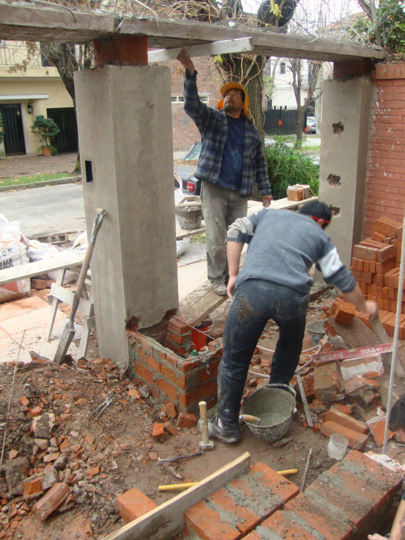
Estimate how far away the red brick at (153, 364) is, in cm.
395.5
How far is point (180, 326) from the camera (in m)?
4.320
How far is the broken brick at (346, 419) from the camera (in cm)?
371.5
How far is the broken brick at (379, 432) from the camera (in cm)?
359.4
